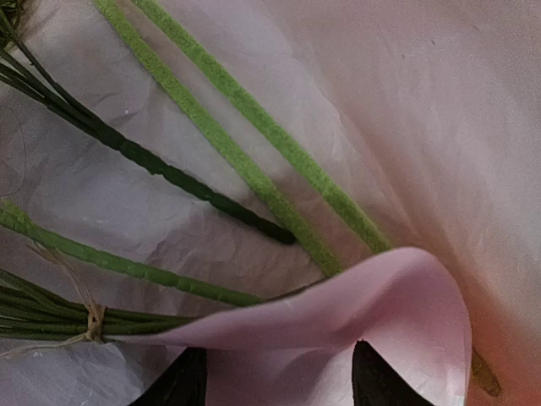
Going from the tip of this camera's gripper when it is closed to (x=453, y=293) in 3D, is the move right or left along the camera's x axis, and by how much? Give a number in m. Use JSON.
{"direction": "right", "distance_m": 0.087}

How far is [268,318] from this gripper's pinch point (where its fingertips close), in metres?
0.01

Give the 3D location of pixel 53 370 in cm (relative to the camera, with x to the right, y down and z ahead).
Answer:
(-9.0, 6.5, 7.8)

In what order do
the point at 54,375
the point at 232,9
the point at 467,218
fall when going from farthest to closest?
the point at 467,218, the point at 232,9, the point at 54,375

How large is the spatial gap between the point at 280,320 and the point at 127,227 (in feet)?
0.21

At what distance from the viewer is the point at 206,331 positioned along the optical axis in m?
0.09

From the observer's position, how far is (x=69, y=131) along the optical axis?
92 mm

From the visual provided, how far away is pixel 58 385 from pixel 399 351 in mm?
148

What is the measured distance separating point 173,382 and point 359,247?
0.09 meters

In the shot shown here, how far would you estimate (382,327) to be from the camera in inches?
4.27

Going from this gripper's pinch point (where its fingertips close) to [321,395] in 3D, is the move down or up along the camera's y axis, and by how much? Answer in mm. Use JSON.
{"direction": "down", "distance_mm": 23}

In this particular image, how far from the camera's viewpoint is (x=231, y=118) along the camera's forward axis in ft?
0.36

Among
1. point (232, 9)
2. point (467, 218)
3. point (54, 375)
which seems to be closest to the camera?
point (54, 375)

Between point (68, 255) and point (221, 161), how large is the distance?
0.231ft

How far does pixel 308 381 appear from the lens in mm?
99

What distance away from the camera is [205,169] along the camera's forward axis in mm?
105

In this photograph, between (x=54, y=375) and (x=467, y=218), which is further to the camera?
(x=467, y=218)

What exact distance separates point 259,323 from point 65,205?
0.09 m

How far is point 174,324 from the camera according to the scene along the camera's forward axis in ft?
0.30

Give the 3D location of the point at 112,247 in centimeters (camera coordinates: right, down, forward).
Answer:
(-6.0, 1.4, 9.2)

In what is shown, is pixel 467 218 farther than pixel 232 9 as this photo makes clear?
Yes

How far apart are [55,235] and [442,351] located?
179 mm

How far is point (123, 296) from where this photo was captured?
0.297ft

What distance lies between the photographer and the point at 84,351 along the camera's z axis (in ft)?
0.27

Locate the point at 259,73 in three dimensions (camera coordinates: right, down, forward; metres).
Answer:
(-0.007, -0.059, 0.116)

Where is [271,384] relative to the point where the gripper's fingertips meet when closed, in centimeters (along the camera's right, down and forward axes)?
(-0.3, 1.4, 0.3)
